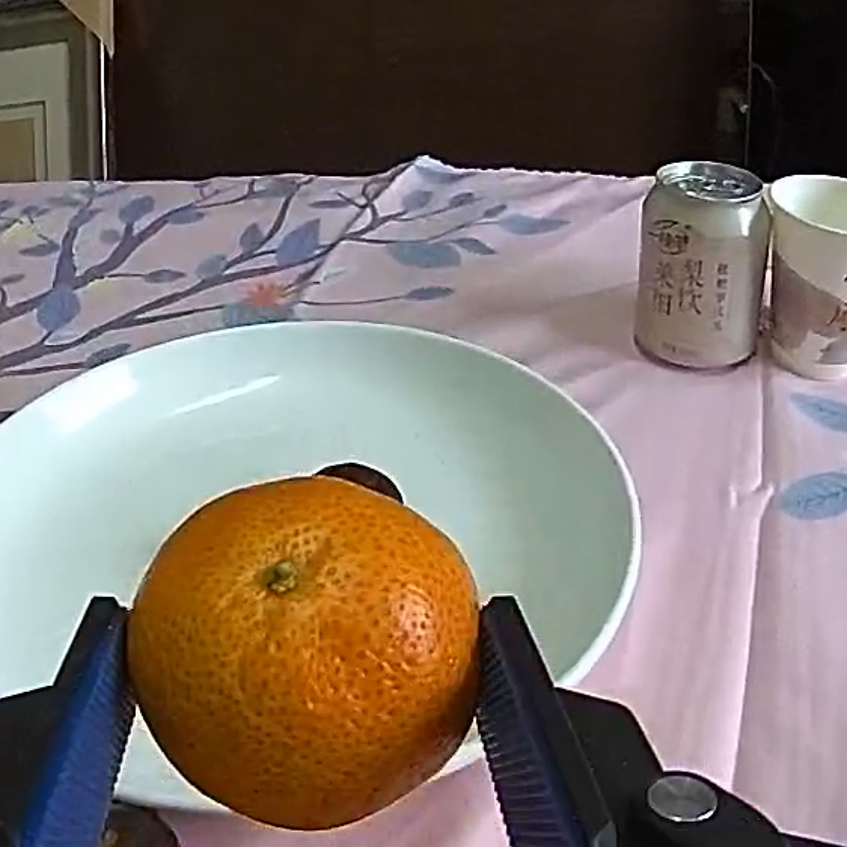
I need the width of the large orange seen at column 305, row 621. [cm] 4.2 cm
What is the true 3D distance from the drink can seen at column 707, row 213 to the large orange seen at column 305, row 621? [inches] It comes to 14.0 in.
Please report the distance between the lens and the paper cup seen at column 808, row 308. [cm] 39.0 cm.
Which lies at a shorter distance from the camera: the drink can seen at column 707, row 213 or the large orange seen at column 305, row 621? That would be the large orange.
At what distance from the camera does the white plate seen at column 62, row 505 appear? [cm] 37.0 cm or so.
